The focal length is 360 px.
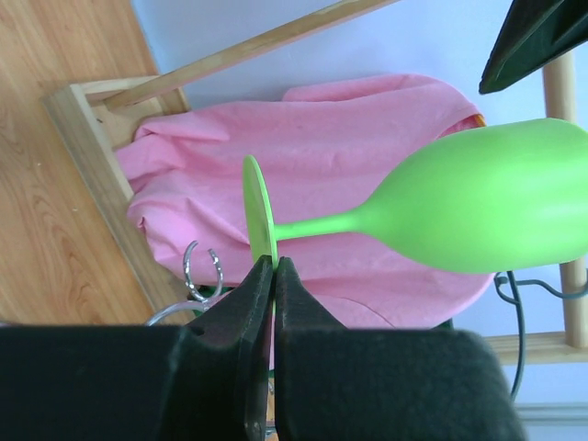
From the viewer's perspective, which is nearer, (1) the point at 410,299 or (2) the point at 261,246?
(2) the point at 261,246

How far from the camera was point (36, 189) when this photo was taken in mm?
401

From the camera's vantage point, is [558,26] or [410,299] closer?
[558,26]

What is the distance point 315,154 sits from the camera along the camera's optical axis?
53.1 cm

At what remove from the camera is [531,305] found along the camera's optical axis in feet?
2.080

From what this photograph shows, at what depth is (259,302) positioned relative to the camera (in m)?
0.094

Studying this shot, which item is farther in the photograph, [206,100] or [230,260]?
[206,100]

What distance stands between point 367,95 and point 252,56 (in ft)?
0.689

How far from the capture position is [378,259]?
40.9cm

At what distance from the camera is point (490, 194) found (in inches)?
6.27

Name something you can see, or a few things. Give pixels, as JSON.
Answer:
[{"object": "lime-green plastic wine glass", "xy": [478, 221]}]

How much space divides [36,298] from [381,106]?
50.7 cm

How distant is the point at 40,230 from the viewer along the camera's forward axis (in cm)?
39.6

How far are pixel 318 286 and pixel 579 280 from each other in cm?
33.8

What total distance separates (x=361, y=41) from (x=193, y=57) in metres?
0.309

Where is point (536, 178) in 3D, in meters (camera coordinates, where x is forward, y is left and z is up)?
(0.159, -0.110, 0.018)

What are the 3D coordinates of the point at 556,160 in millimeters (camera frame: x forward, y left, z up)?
(161, -121, 26)

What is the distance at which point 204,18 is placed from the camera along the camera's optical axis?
0.634 metres
